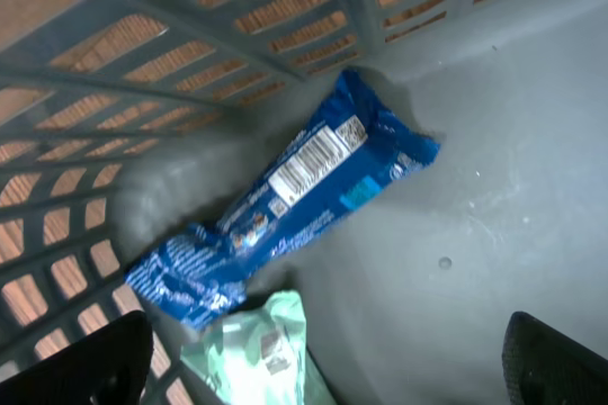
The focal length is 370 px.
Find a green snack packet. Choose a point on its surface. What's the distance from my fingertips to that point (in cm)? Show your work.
Where the fingertips would meet: pixel (318, 333), depth ≈ 9.5 cm
Green snack packet: pixel (249, 359), depth ≈ 19.7 cm
Forward = object depth - fingertip depth = 19.7 - 9.5 = 10.2 cm
Right of the fingertips ≈ -3.9 cm
Down from the fingertips ≈ 5.0 cm
Total distance = sqrt(forward^2 + right^2 + down^2) = sqrt(10.2^2 + (-3.9)^2 + 5.0^2) = 12.0 cm
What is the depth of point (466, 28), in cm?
16.2
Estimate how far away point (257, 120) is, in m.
0.193
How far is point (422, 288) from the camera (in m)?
0.204
